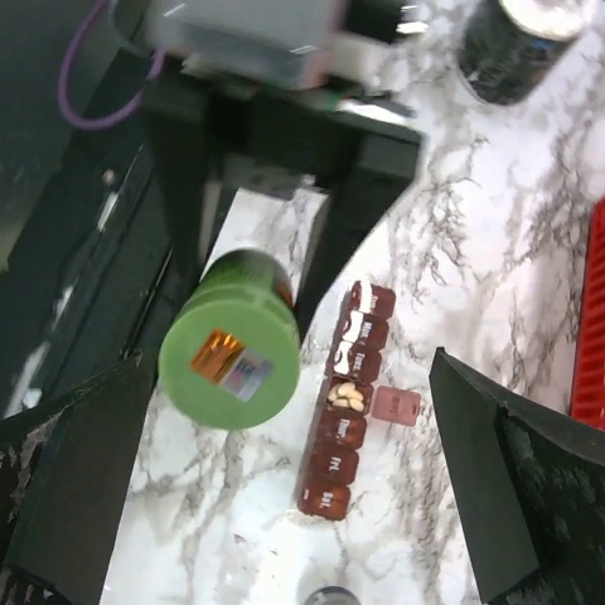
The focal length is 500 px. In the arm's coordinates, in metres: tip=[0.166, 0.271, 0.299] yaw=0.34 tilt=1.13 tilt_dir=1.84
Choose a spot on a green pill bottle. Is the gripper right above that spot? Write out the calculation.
Green pill bottle: pixel (231, 345)
Spot straight below the gripper: (280, 379)
Offset right in the picture: about -0.018 m
Offset up in the picture: about 0.010 m
Picture right, in the arm's axes = (cos(yaw), sin(yaw)) = (cos(0.34), sin(0.34)) = (0.943, 0.333)
Picture up, in the arm's axes = (-sin(yaw), cos(yaw)) = (-0.333, 0.943)
Move = offset right * picture right + offset up * picture up = -0.018 * (0.943, 0.333) + 0.010 * (-0.333, 0.943) = (-0.020, 0.003) m
New position = tip + move = (0.166, 0.271) + (-0.020, 0.003) = (0.146, 0.274) m
Distance to move = sqrt((-0.020)^2 + 0.003^2) = 0.02022 m
Lined up (within 0.02 m)? 0.02022 >= 0.02, so no
